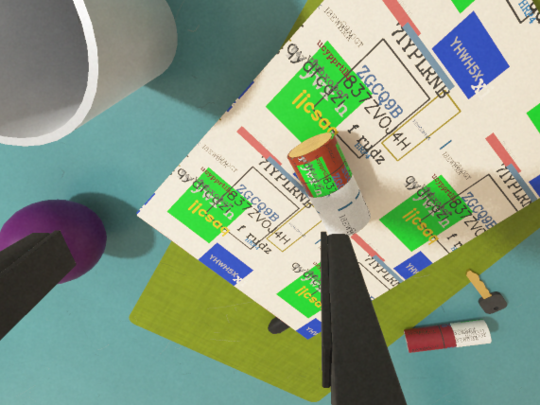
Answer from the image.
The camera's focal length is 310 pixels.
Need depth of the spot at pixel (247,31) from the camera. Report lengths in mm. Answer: 172
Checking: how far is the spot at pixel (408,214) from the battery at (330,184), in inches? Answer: 2.4
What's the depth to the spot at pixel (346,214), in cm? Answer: 15.3
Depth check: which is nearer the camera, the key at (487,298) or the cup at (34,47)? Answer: cup
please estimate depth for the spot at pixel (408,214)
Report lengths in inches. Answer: 6.9
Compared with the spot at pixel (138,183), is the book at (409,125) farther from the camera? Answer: no
